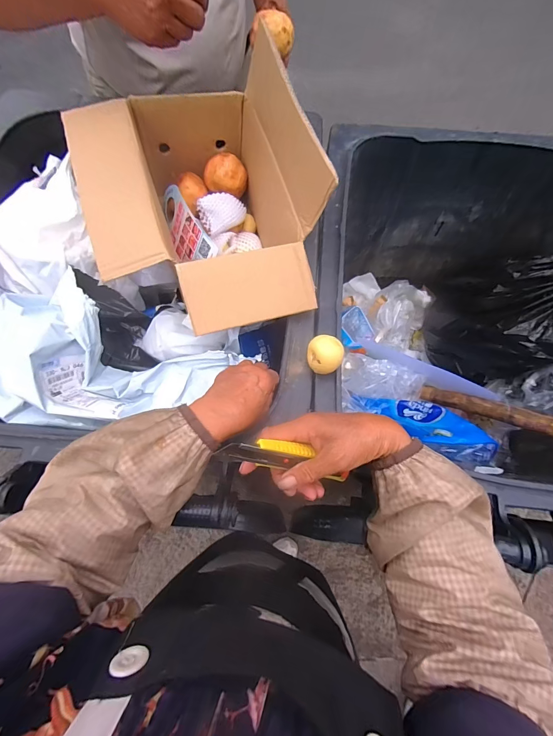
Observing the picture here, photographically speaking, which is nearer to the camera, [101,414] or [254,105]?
[101,414]

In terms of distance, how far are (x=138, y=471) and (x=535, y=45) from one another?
9.690ft

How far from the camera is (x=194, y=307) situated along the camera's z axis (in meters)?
0.41

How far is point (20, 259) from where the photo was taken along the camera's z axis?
468 mm

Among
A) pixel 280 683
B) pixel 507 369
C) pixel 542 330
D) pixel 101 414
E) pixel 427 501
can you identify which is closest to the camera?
pixel 280 683

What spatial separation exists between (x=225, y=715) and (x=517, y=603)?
0.26m

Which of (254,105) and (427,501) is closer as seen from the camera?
(427,501)

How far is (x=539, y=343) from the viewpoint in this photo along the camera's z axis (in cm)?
57.5

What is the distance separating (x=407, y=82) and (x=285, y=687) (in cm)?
297.3

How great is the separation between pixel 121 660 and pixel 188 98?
67.9cm

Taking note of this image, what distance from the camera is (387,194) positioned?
0.65 m

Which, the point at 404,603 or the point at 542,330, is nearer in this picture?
the point at 404,603

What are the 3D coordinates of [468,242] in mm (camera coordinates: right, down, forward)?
(446, -292, 746)

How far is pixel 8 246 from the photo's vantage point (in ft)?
1.55

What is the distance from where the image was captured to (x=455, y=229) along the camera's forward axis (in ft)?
2.35

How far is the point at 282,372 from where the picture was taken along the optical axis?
422 mm

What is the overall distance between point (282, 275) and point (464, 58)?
8.583ft

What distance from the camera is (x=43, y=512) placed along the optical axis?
0.27 m

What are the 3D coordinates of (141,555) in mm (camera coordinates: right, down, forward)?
(-476, 664, 1133)

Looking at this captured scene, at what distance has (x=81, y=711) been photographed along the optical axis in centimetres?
17.9

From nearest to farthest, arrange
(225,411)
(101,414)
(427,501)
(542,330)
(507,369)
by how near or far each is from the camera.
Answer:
(427,501) < (225,411) < (101,414) < (542,330) < (507,369)

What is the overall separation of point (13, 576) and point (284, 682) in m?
0.21

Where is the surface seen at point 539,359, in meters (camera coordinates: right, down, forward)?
(0.491, -0.016, 0.598)
